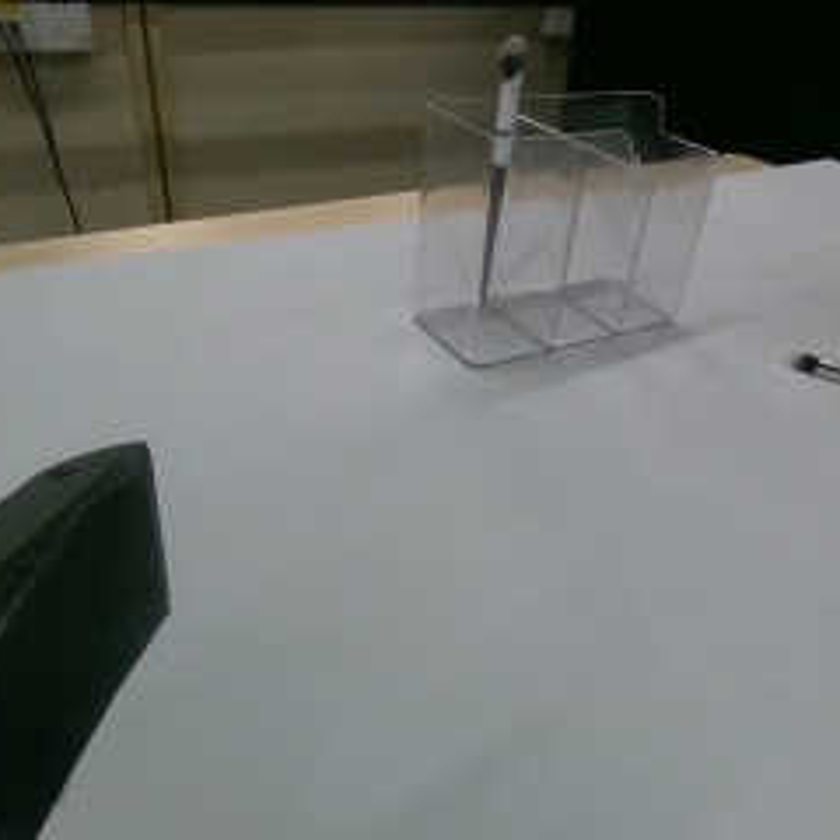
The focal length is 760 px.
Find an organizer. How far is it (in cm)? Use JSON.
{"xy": [607, 187], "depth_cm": 31.5}
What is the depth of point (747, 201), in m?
0.570
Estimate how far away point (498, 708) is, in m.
0.196
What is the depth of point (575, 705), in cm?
19.9
